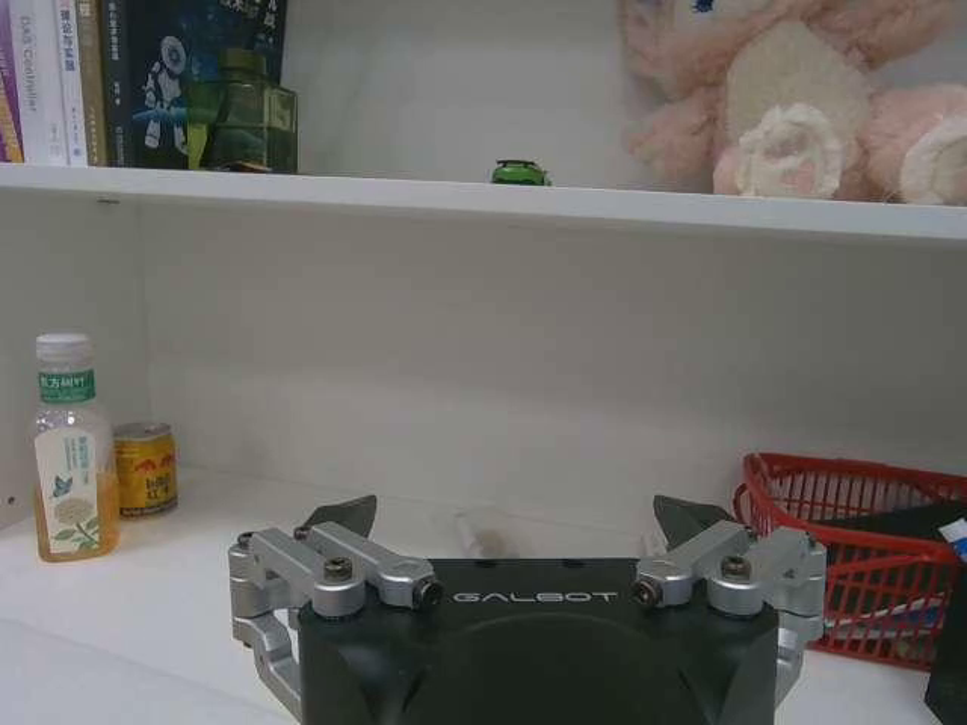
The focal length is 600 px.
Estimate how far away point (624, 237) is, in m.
0.601
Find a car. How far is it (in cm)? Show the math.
Location: (519, 172)
Edges: (493, 172), (546, 172)
Size in the image = 546 − 493 = 53 px
True size ≈ 3.9 cm
Depth = focal length × true size / size in the image = 600 × 3.9 / 53 = 44.2 cm
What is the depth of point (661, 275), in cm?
60.1
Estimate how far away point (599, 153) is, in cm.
59.0
